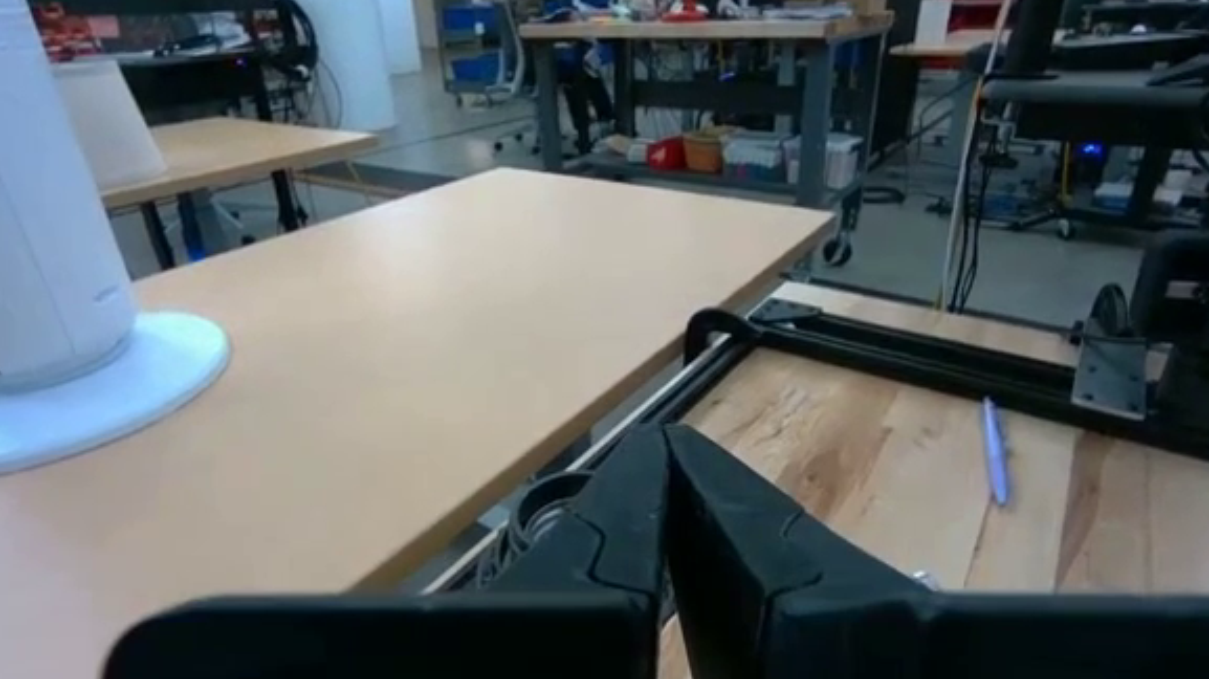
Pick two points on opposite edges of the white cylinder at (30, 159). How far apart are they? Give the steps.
True span ≈ 31.8 cm
Opposite edges: (30, 15), (30, 382)
Span in the image = 382 - 15 = 367 px
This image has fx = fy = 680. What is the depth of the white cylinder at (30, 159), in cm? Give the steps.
Distance from the camera = focal length × true span / span in the image = 680 × 31.8 / 367 = 58.9 cm
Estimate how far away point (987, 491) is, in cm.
49.8
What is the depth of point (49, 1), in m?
2.038
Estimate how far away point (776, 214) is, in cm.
105.9
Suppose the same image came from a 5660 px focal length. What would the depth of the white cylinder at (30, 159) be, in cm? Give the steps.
Distance from the camera = focal length × true span / span in the image = 5660 × 31.8 / 367 = 490.4 cm
